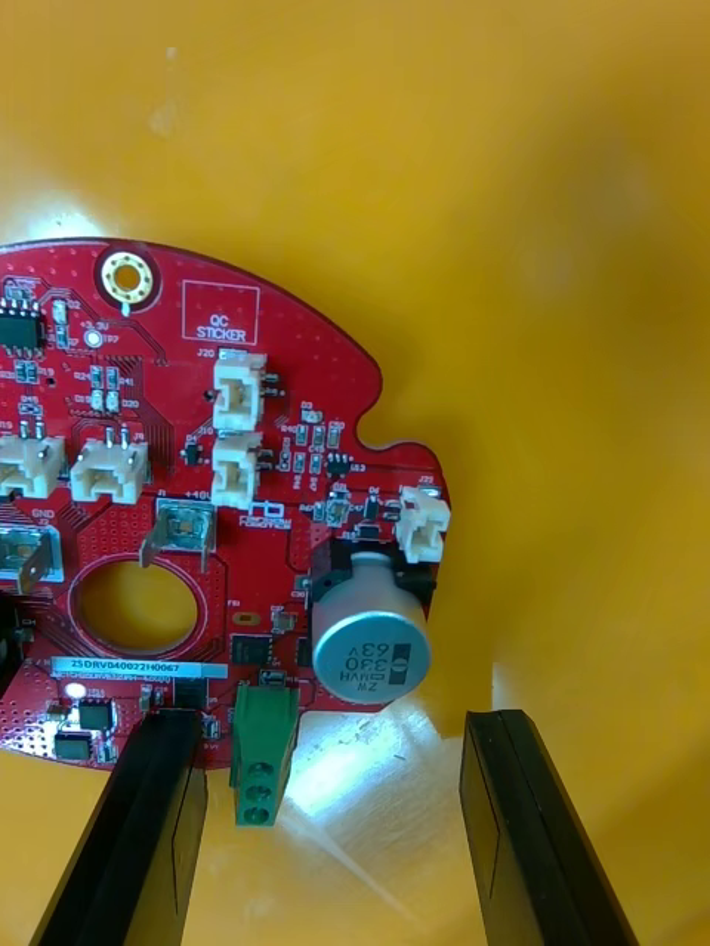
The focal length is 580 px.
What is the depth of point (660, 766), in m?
0.11
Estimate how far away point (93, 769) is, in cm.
10.6
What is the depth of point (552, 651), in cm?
10.5
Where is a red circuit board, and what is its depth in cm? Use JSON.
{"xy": [191, 487], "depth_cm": 8.1}
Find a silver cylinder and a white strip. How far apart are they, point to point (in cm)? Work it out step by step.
Silver cylinder: at (369, 657), depth ≈ 7.5 cm
White strip: at (135, 668), depth ≈ 9.4 cm
Difference in the image plane ≈ 3.8 cm
Depth difference = 9.4 - 7.5 = 1.9 cm
Total distance = √(difference in the image plane² + depth difference²) = √(3.8² + 1.9²) = 4.2 cm
